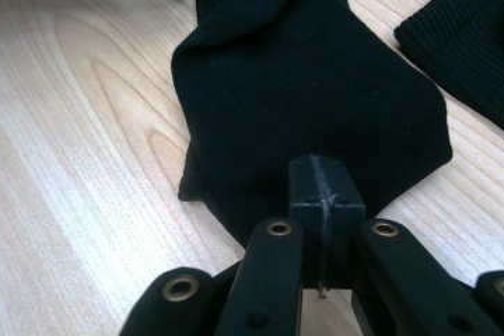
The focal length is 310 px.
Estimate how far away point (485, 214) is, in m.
0.11
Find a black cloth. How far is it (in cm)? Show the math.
Pixel: (296, 87)
Endpoints: (188, 124), (444, 109)
Apparent span = sqrt((444 - 188)**2 + (124 - 109)**2) = 256 px
Real span ~ 8.8 cm
Distance from the camera = focal length * real span / apparent span = 310 * 8.8 / 256 = 10.7 cm
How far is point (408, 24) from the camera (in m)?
0.14
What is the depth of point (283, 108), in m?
0.12
